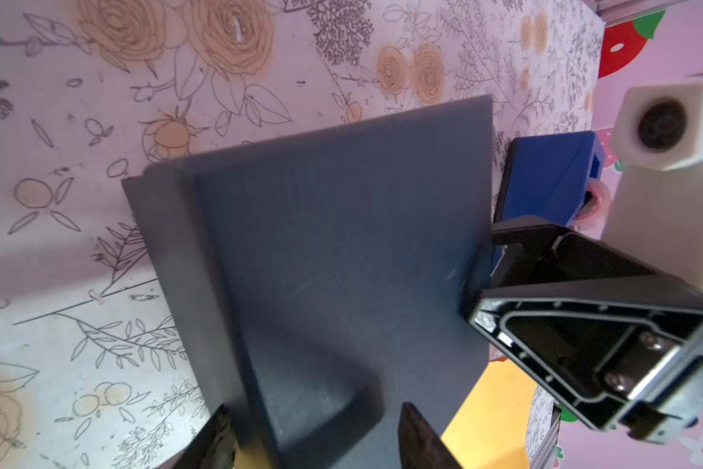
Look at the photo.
Question: Report the horizontal and vertical correction that brings the gripper in line with the blue tape dispenser near [552, 176].
A. 0.22 m to the right, then 0.02 m up B. 0.22 m to the left, then 0.02 m up
Answer: A

Question: What's the range from the camera to the blue tape dispenser near [552, 176]?
A. 0.28 m B. 0.50 m C. 0.16 m
Answer: A

Question: How far is the box near [343, 244] from the end of the gripper fingers?
A. 0.11 m B. 0.05 m
Answer: B

